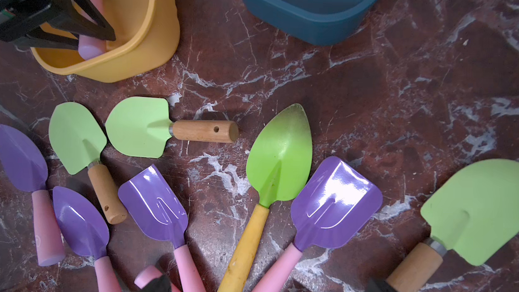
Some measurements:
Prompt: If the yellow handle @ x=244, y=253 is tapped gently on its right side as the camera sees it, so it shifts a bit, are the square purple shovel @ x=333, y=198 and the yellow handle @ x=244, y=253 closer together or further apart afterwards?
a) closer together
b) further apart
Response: b)

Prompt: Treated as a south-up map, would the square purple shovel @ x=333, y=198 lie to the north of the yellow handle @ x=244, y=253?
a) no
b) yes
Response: a)

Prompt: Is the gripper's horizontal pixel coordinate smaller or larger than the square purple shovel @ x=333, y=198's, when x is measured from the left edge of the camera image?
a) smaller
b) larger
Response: a)

